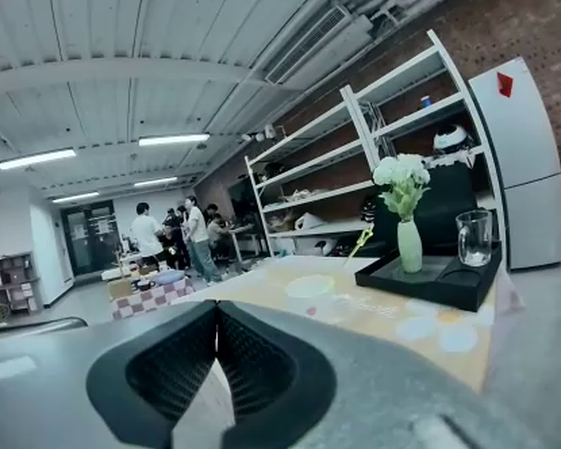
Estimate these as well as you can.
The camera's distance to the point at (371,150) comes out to 1.93 m.
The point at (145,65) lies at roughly 1.36 m from the camera.
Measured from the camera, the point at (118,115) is 1.99 m away.
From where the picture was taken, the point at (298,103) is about 3.02 m away.
